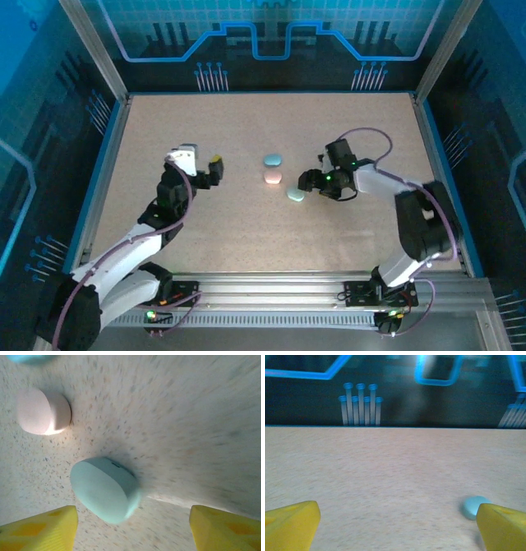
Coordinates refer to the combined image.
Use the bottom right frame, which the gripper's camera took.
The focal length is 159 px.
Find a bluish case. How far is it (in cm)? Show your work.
Location: (474, 507)
Edges: (464, 516), (482, 496)
Span in the image = sqrt((482 - 464)^2 + (516 - 496)^2) = 27 px
Actual span: about 5.6 cm
Depth = focal length * actual span / span in the image = 159 * 5.6 / 27 = 33.0 cm
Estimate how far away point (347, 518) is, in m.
0.289
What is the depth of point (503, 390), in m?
0.553
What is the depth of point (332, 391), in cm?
47.9
